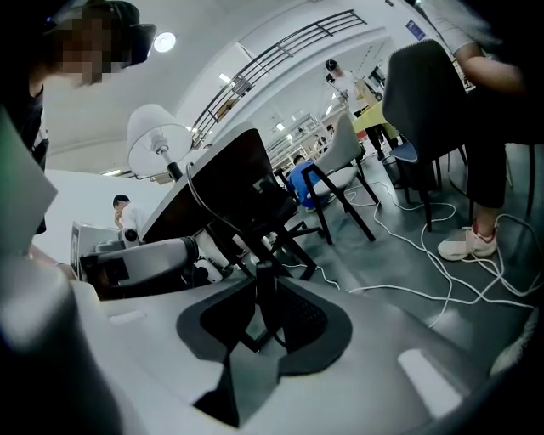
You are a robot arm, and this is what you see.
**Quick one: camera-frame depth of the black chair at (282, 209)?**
~104 centimetres

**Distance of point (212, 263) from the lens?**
~174 centimetres

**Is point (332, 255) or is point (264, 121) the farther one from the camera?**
point (264, 121)

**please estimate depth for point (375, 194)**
~108 centimetres

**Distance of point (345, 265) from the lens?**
~72 centimetres

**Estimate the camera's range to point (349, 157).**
~62 centimetres

